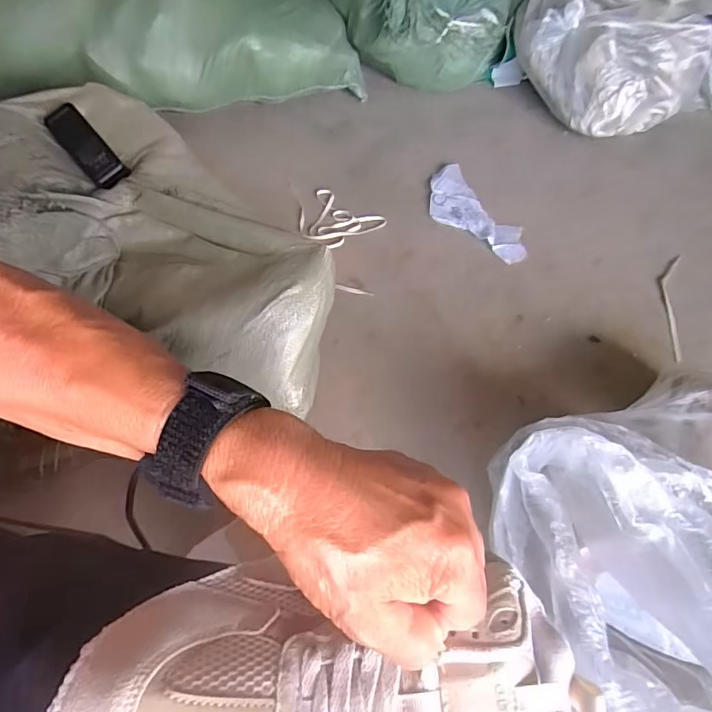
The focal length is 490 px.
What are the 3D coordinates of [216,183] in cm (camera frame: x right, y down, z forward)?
(-22.7, -28.0, 79.7)

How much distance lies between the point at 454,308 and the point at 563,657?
675 mm

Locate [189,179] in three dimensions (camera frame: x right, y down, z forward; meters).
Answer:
(-0.270, -0.285, 0.792)

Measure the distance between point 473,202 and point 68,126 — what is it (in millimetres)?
746

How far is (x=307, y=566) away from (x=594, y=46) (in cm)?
124.7

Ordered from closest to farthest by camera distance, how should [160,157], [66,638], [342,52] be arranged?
[66,638]
[160,157]
[342,52]

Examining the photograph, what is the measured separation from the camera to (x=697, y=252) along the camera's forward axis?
937mm

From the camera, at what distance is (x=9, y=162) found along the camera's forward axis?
0.707 m

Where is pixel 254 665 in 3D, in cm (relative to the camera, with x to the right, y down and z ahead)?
(-4.5, 13.6, 21.4)

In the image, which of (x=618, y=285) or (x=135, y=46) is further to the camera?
(x=135, y=46)

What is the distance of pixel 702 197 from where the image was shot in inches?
39.60

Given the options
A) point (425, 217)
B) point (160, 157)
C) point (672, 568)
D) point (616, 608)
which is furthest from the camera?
point (425, 217)

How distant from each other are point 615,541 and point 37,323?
1.770 ft

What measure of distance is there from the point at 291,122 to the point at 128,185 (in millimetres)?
573

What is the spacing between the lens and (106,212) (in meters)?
0.743

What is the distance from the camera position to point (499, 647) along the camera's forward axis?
0.728 ft

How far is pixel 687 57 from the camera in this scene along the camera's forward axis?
1.035m

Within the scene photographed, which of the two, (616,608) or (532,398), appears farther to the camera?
(532,398)

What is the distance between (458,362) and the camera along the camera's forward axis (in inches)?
31.29

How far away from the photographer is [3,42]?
117.9cm

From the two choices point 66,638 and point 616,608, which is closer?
point 66,638

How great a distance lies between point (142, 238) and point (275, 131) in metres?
0.550

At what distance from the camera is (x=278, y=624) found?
230mm
